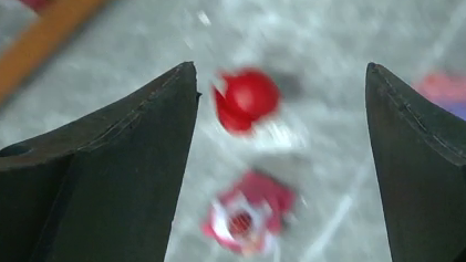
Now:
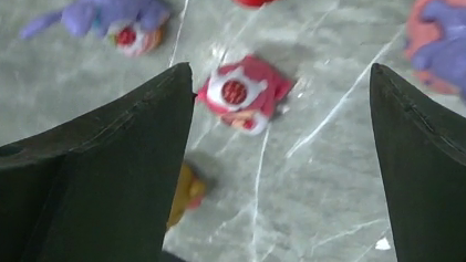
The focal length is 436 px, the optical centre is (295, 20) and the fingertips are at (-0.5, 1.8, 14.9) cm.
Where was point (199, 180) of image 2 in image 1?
out of view
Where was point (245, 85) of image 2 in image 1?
[249, 202]
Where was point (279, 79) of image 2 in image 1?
[281, 190]
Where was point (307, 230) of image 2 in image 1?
out of view
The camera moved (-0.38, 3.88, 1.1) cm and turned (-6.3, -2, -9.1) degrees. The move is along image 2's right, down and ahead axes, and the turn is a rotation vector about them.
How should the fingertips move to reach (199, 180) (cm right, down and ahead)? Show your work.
Same point in image 1: out of view, so can't triangulate
Estimated depth ≈ 28.8 cm
Right of the camera = (x − centre x) × depth / focal length = (199 − 295) × 28.8 / 436 = -6.3 cm
Down from the camera = (y − centre y) × depth / focal length = (180 − 20) × 28.8 / 436 = 10.6 cm
From the fingertips = (right, down, depth) − fingertips = (-6.3, 10.6, 28.8) − (-0.5, 1.8, 14.9) = (-5.8, 8.8, 13.9) cm
Would the fingertips close on that exact spot? no
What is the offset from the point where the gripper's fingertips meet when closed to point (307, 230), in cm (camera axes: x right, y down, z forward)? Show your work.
Same point in image 1: out of view, so can't triangulate
Estimated depth ≈ 28.7 cm
Right of the camera = (x − centre x) × depth / focal length = (307 − 295) × 28.7 / 436 = 0.8 cm
Down from the camera = (y − centre y) × depth / focal length = (230 − 20) × 28.7 / 436 = 13.8 cm
From the fingertips = (right, down, depth) − fingertips = (0.8, 13.8, 28.7) − (-0.5, 1.8, 14.9) = (1.3, 12.0, 13.8) cm
Would the fingertips close on that exact spot? no
